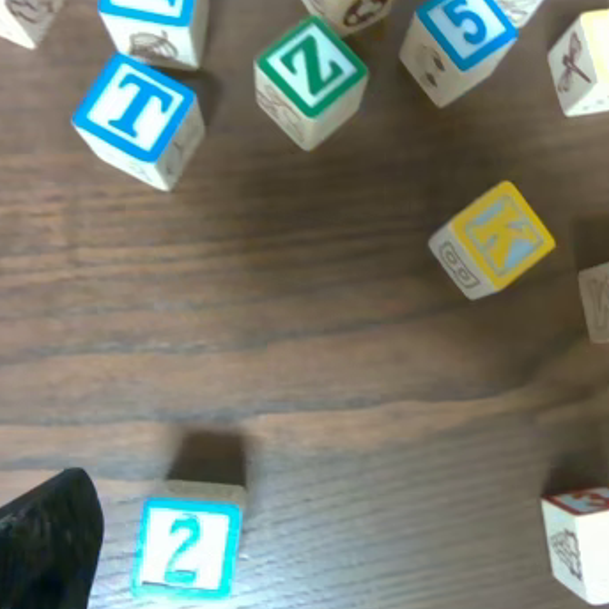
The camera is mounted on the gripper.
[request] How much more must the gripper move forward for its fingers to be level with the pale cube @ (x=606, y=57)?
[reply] The approach-axis offset between the TCP and the pale cube @ (x=606, y=57) is 16.8 centimetres.
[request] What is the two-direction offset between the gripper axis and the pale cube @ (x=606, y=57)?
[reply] In the gripper's frame, pointing the fingers straight at the pale cube @ (x=606, y=57) calls for a shift of 8.8 centimetres right and 6.5 centimetres up.
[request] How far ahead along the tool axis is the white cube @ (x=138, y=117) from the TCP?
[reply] Counting only the direction the gripper points, the white cube @ (x=138, y=117) is ahead of the jaw tips by 12.3 centimetres.
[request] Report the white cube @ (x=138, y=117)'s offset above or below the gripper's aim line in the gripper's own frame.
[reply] Aligning the fingers with the white cube @ (x=138, y=117), as seen in the wrist camera, takes a vertical move of 4.8 centimetres up.
